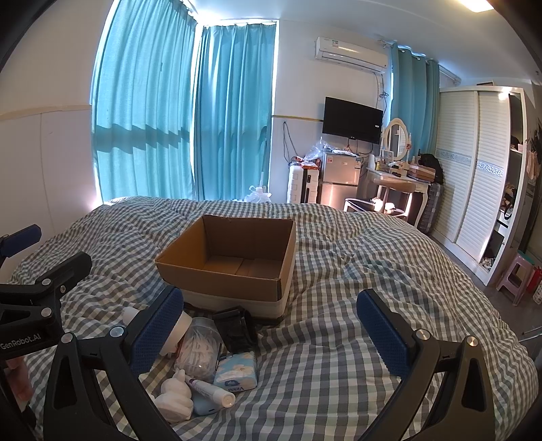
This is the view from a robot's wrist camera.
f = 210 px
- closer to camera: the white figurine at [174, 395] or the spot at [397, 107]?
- The white figurine at [174, 395].
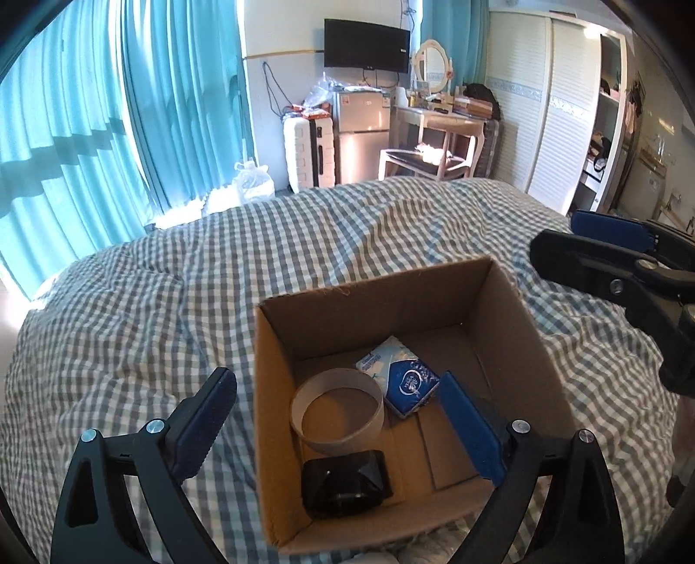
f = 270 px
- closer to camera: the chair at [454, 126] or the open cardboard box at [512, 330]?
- The open cardboard box.
